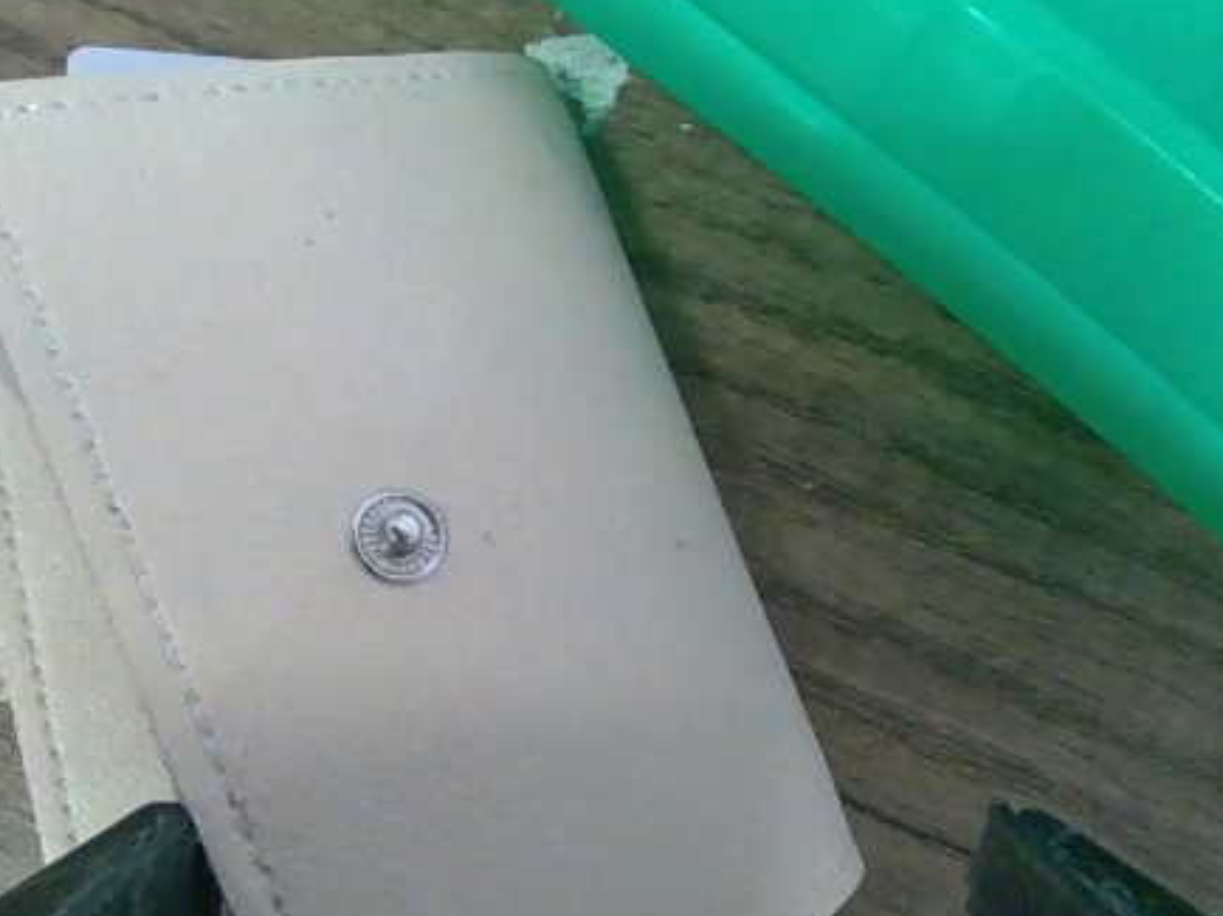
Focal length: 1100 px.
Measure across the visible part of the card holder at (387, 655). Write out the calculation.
Real span: about 8.0 cm
Opposite edges: (44, 703), (696, 444)
Span in the image = sqrt((696 - 44)^2 + (703 - 444)^2) = 702 px
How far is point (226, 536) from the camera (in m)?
0.094
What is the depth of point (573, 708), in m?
0.104
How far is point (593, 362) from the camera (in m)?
0.120
